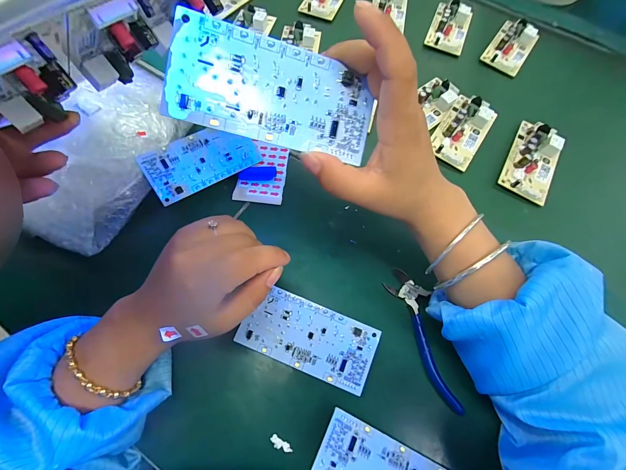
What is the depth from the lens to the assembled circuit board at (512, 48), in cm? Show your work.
Edges: (525, 19), (495, 69)
Actual size across the line of sight ≈ 8.4 cm
Size in pixels = √((525 - 495)² + (69 - 19)²) = 58 px
Focal length ≈ 300 px
Distance from the camera = focal length · actual size / size in pixels = 300 · 8.4 / 58 = 43.4 cm
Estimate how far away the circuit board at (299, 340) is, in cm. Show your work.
Edges: (247, 316), (369, 371)
Actual size across the line of sight ≈ 11.4 cm
Size in pixels = √((369 - 247)² + (371 - 316)²) = 134 px
Distance from the camera = focal length · actual size / size in pixels = 300 · 11.4 / 134 = 25.5 cm
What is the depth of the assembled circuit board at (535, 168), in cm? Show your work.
Edges: (547, 124), (518, 195)
Actual size across the line of sight ≈ 9.0 cm
Size in pixels = √((547 - 518)² + (195 - 124)²) = 77 px
Distance from the camera = focal length · actual size / size in pixels = 300 · 9.0 / 77 = 35.1 cm
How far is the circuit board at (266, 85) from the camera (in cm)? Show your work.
Edges: (167, 59), (371, 114)
Actual size across the line of sight ≈ 12.0 cm
Size in pixels = √((371 - 167)² + (114 - 59)²) = 211 px
Distance from the camera = focal length · actual size / size in pixels = 300 · 12.0 / 211 = 17.1 cm
